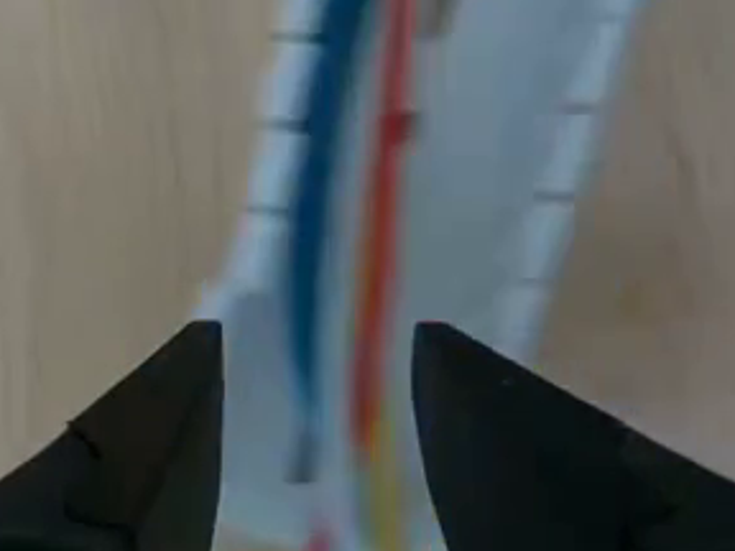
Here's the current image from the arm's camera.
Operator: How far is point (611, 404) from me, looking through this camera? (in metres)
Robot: ~0.186 metres.
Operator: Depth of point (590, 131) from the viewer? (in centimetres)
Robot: ~18.0 centimetres.
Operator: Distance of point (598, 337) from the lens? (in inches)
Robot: ~7.3 inches.
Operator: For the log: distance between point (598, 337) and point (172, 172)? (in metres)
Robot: ~0.101 metres.
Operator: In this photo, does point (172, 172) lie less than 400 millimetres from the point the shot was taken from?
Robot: Yep.
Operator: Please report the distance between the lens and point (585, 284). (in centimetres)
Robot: ~18.4 centimetres.
